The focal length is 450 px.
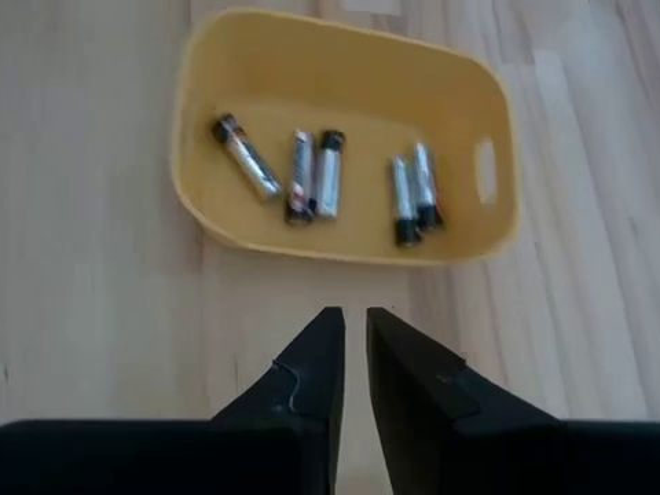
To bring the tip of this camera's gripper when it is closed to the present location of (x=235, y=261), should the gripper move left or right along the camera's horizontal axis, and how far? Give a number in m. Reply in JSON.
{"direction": "left", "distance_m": 0.054}

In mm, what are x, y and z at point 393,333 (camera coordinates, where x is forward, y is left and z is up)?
(89, -13, -17)

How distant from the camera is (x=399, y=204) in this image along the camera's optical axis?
0.251 meters

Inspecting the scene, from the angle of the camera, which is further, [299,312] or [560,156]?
[560,156]

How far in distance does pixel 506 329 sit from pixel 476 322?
0.020 meters

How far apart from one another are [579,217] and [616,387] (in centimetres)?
10.6

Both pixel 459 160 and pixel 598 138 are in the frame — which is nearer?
pixel 459 160

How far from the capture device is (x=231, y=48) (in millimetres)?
212

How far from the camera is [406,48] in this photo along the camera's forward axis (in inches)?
8.70

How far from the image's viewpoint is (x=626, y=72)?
0.339 metres

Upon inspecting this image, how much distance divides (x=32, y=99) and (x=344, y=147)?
0.164 m

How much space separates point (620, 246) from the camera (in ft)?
0.980

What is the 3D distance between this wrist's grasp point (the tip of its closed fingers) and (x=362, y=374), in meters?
0.132

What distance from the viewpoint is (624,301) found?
28.9 cm

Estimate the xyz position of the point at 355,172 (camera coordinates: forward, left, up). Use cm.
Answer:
(25.5, -1.4, 4.2)

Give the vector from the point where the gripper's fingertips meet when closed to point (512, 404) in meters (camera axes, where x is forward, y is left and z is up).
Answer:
(-0.048, -0.020, -0.002)

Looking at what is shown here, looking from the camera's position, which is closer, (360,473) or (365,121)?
(360,473)

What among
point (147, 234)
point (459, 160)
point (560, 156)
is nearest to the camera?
point (147, 234)

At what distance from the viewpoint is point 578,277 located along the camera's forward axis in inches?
11.18

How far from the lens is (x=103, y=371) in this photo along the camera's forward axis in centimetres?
19.9

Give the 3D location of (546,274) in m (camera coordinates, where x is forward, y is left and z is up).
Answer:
(0.278, -0.132, -0.016)

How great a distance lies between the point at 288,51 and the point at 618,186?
0.241 m

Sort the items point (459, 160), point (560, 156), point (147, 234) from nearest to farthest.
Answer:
1. point (147, 234)
2. point (459, 160)
3. point (560, 156)

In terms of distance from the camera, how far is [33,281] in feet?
0.653

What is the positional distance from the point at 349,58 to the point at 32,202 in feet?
0.561

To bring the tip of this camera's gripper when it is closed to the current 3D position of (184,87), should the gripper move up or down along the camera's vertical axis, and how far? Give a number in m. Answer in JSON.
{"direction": "up", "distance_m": 0.086}

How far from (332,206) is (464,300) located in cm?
9.4
